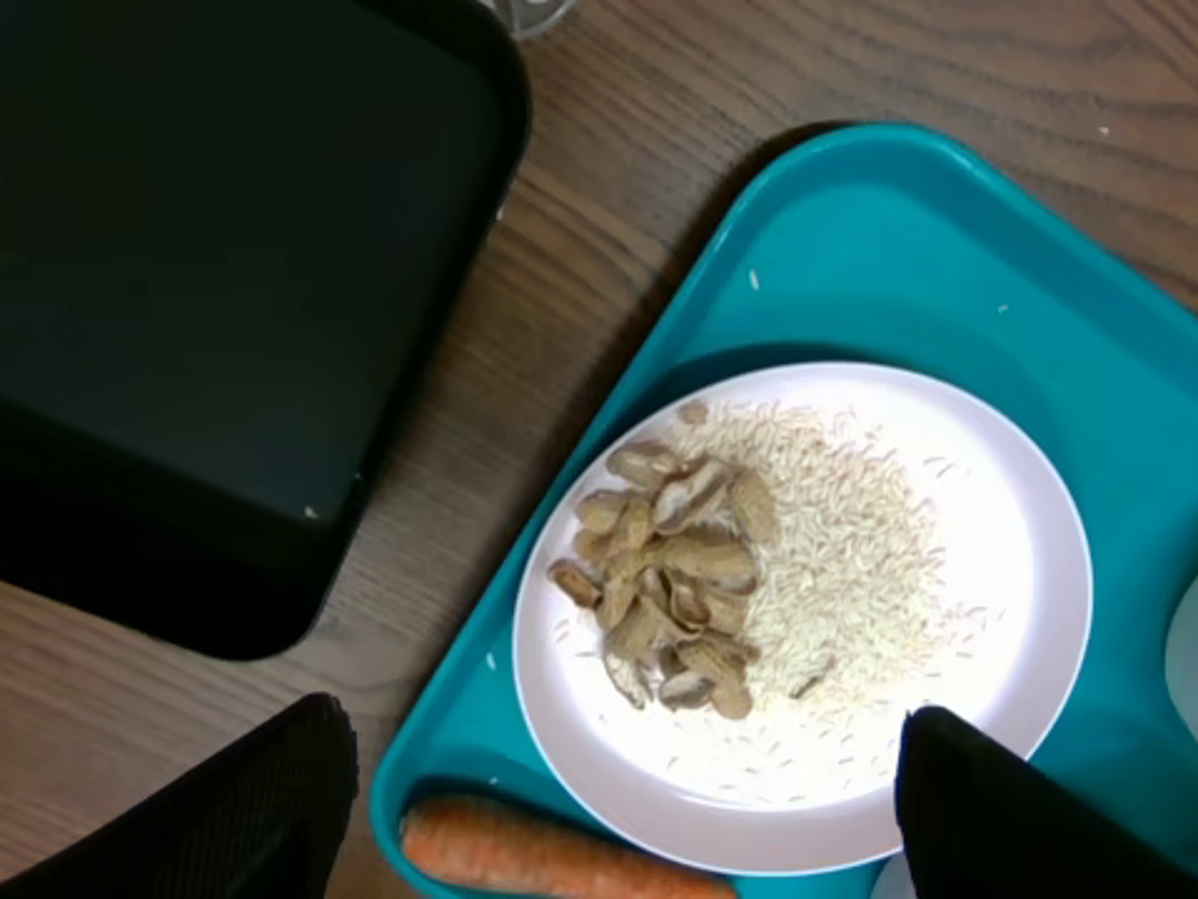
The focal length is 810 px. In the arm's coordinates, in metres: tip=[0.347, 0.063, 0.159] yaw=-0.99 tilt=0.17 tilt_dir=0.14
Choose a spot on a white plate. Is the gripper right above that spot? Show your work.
White plate: at (735, 827)
Spot straight below the gripper: (588, 401)
Offset right in the picture ≈ 0.051 m
Offset up in the picture ≈ -0.156 m
Picture right, in the arm's axes = (cos(yaw), sin(yaw)) = (cos(-0.99), sin(-0.99)) = (0.549, -0.836)
Picture up, in the arm's axes = (-sin(yaw), cos(yaw)) = (0.836, 0.549)
Move = offset right × picture right + offset up × picture up = 0.051 × (0.549, -0.836) + (-0.156) × (0.836, 0.549) = (-0.102, -0.128) m
Target = tip + move = (0.347, 0.063) + (-0.102, -0.128) = (0.245, -0.065) m
Distance to move = √((-0.102)² + (-0.128)²) = 0.164 m
Lined up (within 0.02 m)? 0.164 ≥ 0.02, so no
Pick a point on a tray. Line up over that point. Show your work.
Tray: at (889, 260)
Spot straight below the gripper: (588, 401)
Offset right in the picture ≈ 0.090 m
Offset up in the picture ≈ 0.044 m
Picture right, in the arm's axes = (cos(yaw), sin(yaw)) = (cos(-0.99), sin(-0.99)) = (0.549, -0.836)
Picture up, in the arm's axes = (-sin(yaw), cos(yaw)) = (0.836, 0.549)
Move = offset right × picture right + offset up × picture up = 0.090 × (0.549, -0.836) + 0.044 × (0.836, 0.549) = (0.086, -0.051) m
Target = tip + move = (0.347, 0.063) + (0.086, -0.051) = (0.433, 0.012) m
Distance to move = √(0.086² + (-0.051)²) = 0.100 m
Lined up before moving (within 0.02 m)? 0.100 ≥ 0.02, so no
